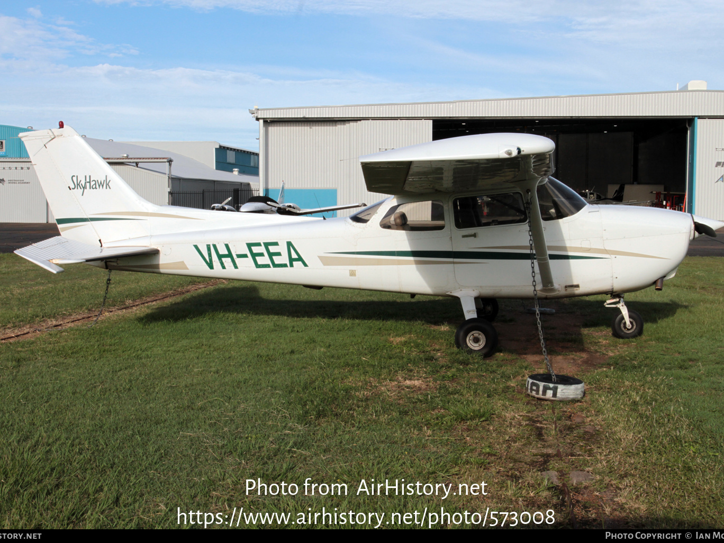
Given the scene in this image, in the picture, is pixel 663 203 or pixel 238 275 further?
pixel 663 203

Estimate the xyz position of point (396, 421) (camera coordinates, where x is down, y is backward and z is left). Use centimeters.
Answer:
(114, -426, -26)

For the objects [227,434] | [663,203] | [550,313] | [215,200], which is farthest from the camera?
[215,200]

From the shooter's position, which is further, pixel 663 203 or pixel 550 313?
pixel 663 203

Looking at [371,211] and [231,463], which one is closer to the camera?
[231,463]

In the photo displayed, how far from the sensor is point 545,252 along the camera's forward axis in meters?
6.31

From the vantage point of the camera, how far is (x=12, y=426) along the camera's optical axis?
4.08 m

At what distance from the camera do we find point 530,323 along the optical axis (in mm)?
7906

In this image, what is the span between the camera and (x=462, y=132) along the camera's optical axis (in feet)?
122

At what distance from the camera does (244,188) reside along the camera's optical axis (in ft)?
161

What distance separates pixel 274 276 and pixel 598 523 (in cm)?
504

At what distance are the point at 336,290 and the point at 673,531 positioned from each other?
8.09 m

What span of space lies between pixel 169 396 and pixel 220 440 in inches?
45.5

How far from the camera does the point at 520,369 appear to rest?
5720mm

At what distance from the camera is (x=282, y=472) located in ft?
11.2

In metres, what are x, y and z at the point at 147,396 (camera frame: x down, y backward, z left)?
(1.06, -4.77, 1.81)

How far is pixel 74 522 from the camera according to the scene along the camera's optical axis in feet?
9.49

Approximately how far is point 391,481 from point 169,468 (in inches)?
54.1

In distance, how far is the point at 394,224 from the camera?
22.2 ft

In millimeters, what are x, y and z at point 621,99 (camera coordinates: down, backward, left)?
(-8569, -27962, -12928)

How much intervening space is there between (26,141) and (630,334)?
8.36 m

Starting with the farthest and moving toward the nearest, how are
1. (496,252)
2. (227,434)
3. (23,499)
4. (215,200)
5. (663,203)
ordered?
(215,200)
(663,203)
(496,252)
(227,434)
(23,499)

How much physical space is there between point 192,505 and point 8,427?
1.92 m
